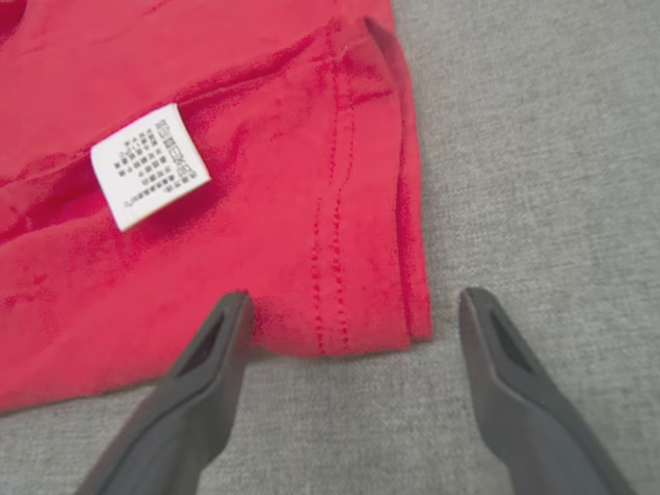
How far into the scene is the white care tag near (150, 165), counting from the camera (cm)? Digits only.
12.7
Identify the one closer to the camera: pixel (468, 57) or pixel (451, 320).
pixel (451, 320)
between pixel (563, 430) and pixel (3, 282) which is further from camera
pixel (3, 282)
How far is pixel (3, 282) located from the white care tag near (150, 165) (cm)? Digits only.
6.2
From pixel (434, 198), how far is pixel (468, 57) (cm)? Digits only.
4.4
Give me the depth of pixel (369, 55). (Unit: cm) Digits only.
13.6
